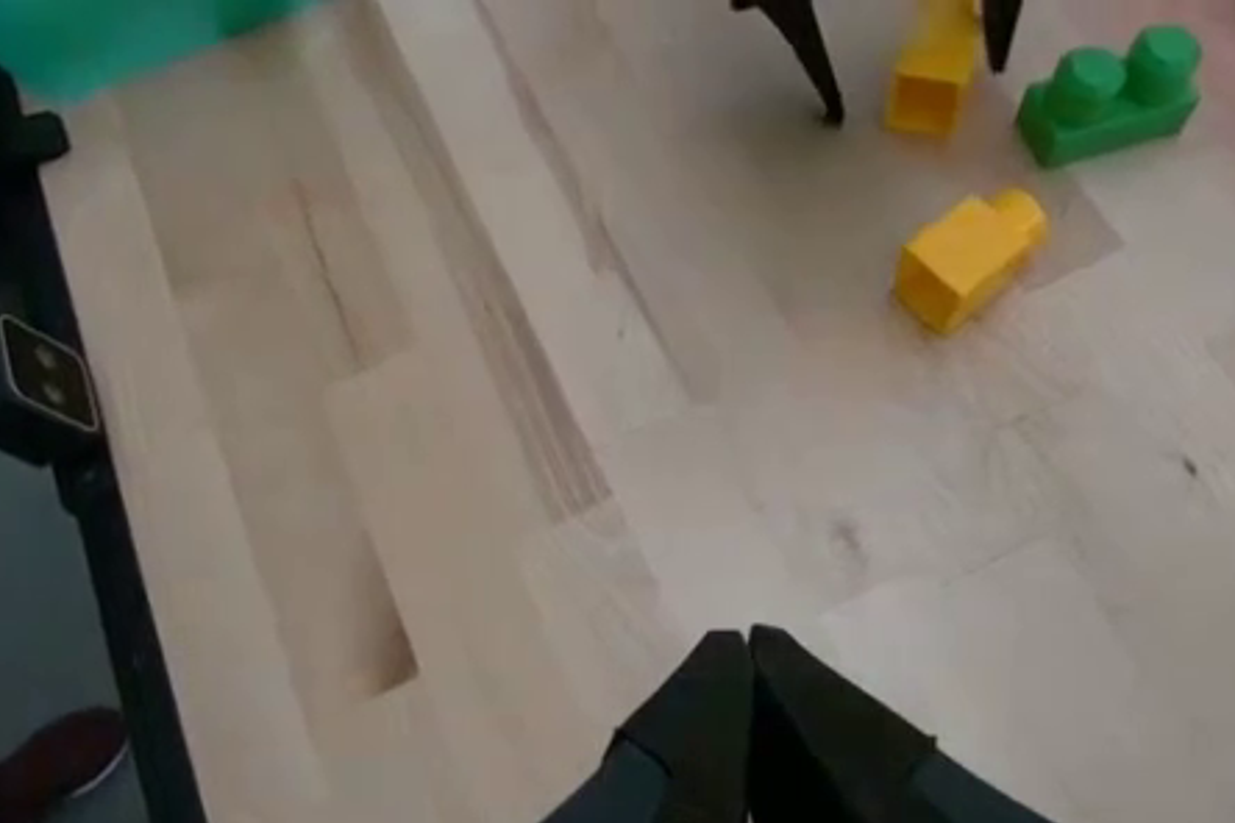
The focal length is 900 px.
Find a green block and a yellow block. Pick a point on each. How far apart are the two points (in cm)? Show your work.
Green block: pixel (1116, 101), depth ≈ 36.7 cm
Yellow block: pixel (961, 259), depth ≈ 33.9 cm
Difference in the image plane ≈ 10.4 cm
Depth difference = 36.7 - 33.9 = 2.8 cm
Straight-line distance = √(difference in the image plane² + depth difference²) = √(10.4² + 2.8²) = 10.8 cm
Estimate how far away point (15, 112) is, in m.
0.444
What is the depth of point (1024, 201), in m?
0.349
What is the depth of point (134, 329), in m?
0.401
